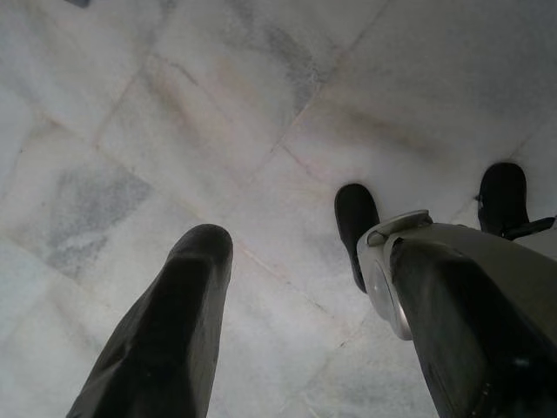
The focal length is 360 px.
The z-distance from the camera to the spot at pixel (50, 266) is 69.4 cm.
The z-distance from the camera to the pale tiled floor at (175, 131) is 62.9 cm.
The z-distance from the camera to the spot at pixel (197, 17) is 59.8 cm.
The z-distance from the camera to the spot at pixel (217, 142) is 62.4 cm.
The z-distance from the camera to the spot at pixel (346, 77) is 58.7 cm.
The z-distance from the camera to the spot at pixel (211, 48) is 60.3 cm.
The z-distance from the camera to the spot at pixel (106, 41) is 62.0 cm.
